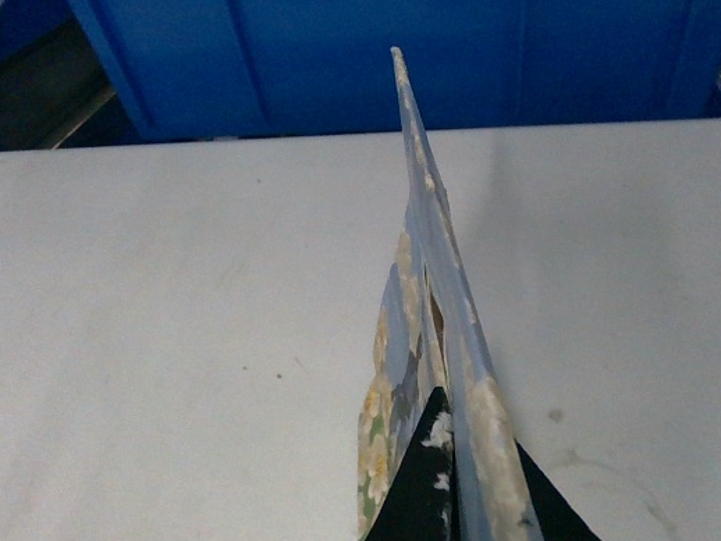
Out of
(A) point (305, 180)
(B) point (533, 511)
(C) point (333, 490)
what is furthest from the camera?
(A) point (305, 180)

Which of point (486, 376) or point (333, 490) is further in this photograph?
point (333, 490)

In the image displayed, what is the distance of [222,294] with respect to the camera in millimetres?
294

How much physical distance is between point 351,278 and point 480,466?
21.2 cm

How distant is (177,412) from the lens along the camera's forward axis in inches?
10.12

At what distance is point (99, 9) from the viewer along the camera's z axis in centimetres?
39.7

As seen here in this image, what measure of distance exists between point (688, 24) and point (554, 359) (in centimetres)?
24.3

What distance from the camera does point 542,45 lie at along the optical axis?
35.5cm

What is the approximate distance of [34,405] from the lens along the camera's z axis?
27.6 cm

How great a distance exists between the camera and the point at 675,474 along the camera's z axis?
19.9cm

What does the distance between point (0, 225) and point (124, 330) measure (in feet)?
0.452

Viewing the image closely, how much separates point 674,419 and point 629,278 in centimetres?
6.9

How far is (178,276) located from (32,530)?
13.1cm

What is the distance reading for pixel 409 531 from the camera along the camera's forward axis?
2.57 inches

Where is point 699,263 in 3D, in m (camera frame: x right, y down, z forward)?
(0.157, -0.003, 0.250)

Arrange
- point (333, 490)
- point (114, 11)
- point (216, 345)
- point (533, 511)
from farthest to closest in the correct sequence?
point (114, 11) > point (216, 345) > point (333, 490) > point (533, 511)

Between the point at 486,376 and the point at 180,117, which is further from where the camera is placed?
the point at 180,117

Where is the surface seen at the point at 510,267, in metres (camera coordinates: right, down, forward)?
(0.073, -0.001, 0.269)

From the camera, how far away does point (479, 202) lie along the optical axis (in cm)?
29.7

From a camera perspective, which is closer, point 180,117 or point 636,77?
point 636,77

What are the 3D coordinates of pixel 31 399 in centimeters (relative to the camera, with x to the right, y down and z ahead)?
(-15.7, 6.2, 27.8)

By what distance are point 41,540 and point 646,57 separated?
415 mm

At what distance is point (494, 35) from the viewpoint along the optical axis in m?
0.354
